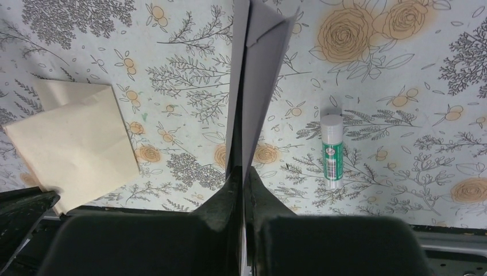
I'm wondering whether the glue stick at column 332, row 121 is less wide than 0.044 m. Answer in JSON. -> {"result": true}
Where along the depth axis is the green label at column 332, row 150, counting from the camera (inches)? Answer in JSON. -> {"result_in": 9.3}
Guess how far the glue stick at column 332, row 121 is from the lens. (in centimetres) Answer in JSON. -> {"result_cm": 22.6}
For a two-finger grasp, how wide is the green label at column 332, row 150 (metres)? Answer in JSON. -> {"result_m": 0.018}
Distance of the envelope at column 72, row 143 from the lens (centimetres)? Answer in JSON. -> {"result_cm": 25.2}
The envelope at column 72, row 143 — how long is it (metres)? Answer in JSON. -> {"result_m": 0.145}
